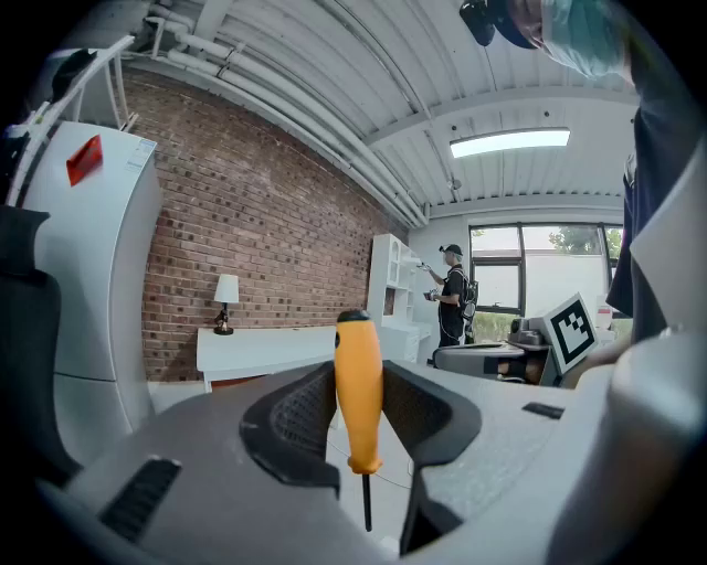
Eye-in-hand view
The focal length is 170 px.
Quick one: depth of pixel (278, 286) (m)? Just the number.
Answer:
1.34
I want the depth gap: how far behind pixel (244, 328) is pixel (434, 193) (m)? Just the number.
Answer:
1.54
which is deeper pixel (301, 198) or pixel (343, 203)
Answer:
pixel (343, 203)
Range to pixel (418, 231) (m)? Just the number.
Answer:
3.27
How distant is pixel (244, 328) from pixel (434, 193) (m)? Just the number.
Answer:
3.37
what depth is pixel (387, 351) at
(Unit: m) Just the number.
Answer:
1.89
